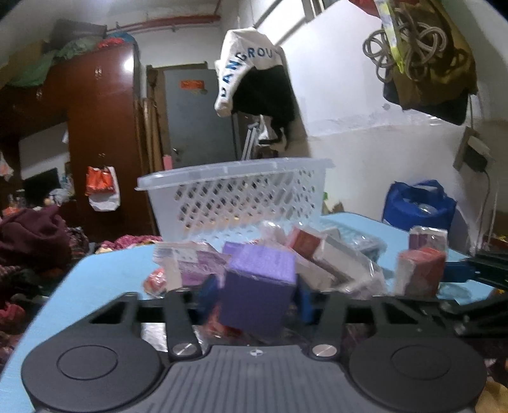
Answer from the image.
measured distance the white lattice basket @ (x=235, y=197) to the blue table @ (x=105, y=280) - 0.22 m
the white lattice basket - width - 0.09 m
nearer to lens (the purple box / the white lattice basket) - The purple box
